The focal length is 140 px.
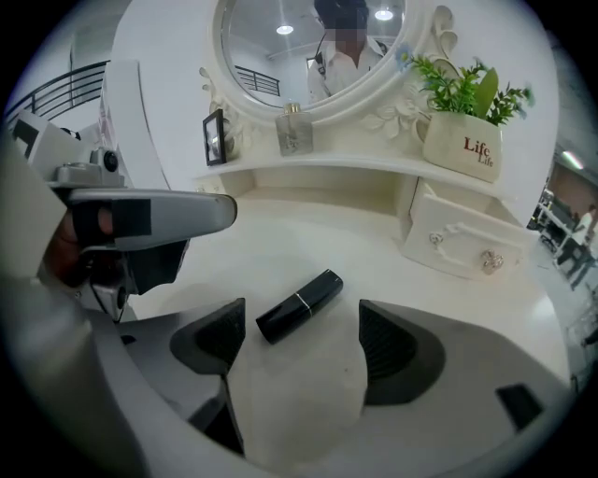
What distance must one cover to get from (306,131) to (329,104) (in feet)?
0.257

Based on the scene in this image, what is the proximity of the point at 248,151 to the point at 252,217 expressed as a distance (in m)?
0.230

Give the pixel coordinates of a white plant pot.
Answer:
[462,141]

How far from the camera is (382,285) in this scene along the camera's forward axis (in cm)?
12.4

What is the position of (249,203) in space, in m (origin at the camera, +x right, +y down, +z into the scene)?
(-0.124, -0.073, 0.325)

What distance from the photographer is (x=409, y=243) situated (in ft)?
0.436

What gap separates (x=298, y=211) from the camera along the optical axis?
0.857 feet

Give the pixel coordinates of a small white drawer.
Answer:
[462,238]

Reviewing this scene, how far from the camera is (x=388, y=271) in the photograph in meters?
0.135

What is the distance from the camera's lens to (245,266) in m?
0.169

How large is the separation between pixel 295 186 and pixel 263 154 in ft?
0.400

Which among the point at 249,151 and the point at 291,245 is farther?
the point at 249,151

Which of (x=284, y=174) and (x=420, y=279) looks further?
(x=284, y=174)

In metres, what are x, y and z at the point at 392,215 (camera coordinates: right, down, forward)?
(0.155, -0.032, 0.212)

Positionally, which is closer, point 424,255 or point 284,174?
point 424,255

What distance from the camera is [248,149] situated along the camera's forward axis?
1.169ft

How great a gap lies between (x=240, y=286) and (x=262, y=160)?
0.248 meters

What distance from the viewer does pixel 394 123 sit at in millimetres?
192

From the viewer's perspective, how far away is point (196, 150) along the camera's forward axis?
0.482 m
